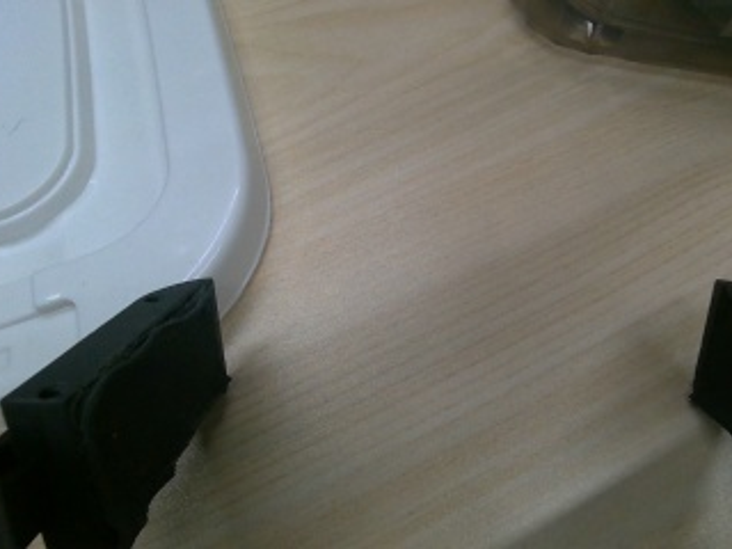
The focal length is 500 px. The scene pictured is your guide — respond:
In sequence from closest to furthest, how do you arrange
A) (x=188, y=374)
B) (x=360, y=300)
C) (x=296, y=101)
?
(x=188, y=374)
(x=360, y=300)
(x=296, y=101)

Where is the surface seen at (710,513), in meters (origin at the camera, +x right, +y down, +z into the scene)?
(0.061, 0.042, 0.081)

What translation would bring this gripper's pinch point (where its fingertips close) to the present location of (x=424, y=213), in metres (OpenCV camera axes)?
(-0.008, -0.020, 0.003)

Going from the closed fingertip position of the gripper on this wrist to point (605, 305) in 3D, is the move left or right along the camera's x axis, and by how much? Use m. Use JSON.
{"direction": "right", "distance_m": 0.029}

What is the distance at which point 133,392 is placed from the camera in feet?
0.22

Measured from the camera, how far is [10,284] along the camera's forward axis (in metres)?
0.10

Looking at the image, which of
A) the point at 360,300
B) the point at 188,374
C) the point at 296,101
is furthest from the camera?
the point at 296,101

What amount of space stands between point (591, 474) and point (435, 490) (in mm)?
28

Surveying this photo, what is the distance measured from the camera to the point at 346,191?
0.12 m

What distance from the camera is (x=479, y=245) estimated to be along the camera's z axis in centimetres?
10.9

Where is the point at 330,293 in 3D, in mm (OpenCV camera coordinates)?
(-7, 4, 107)

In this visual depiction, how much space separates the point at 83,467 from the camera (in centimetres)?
6.0

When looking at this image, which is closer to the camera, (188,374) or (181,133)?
(188,374)

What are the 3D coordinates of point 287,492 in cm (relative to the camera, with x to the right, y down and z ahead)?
(-1.4, 3.9, 9.0)

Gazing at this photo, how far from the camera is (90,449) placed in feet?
0.20

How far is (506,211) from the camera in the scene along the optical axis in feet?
0.37

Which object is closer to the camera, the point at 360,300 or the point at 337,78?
the point at 360,300

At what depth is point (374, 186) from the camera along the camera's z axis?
0.12 m

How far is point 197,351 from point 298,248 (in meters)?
0.04

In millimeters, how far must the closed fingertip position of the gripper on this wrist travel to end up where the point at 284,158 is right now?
55

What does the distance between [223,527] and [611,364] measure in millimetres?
79

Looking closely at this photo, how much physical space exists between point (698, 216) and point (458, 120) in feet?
0.20

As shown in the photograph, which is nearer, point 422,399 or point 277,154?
point 422,399

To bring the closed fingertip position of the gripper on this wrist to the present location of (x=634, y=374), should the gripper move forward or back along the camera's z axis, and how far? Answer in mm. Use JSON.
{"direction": "back", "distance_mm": 18}

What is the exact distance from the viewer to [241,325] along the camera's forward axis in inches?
4.17

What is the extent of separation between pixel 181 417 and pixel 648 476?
0.08 meters

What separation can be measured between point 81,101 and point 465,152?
0.10 meters
